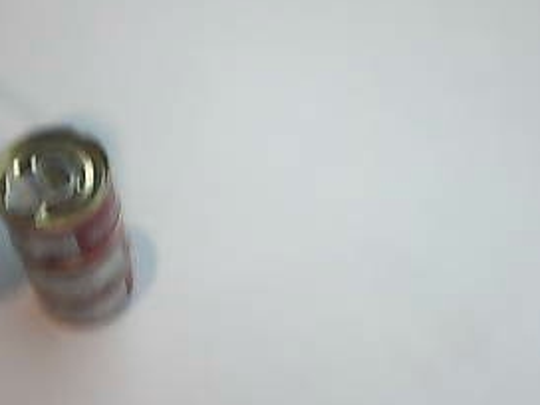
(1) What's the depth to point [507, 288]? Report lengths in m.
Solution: I'd estimate 0.516 metres.
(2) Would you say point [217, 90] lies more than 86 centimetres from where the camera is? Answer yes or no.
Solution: no
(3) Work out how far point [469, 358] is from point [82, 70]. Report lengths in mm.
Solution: ~293 millimetres
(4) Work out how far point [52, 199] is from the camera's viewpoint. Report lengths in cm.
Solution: Somewhere near 40.7 centimetres.
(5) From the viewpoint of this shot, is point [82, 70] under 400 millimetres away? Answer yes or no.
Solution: no
